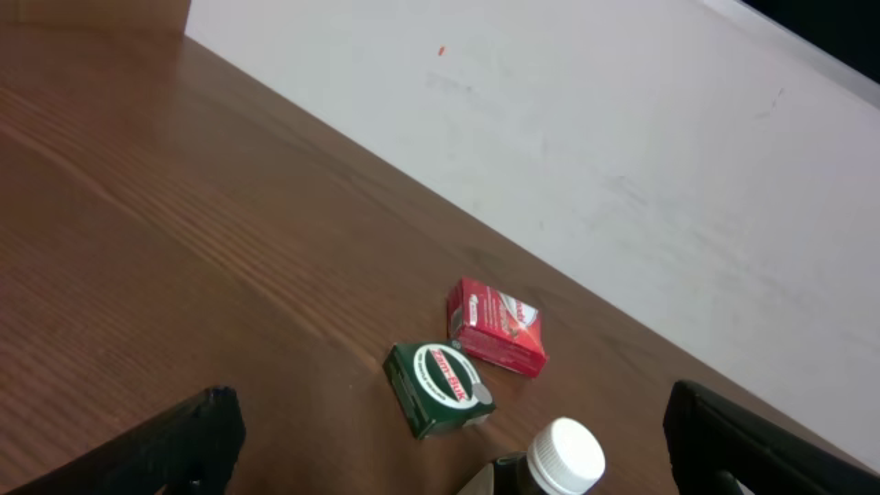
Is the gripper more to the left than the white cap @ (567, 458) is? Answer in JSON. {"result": true}
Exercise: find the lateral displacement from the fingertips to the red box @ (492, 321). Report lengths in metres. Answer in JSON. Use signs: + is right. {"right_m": 0.041}
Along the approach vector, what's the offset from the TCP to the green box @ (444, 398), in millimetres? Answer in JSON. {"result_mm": 155}
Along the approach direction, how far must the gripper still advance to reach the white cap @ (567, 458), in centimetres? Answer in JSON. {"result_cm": 6.2}
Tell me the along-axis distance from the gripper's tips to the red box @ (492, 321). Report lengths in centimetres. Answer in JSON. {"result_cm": 24.8}
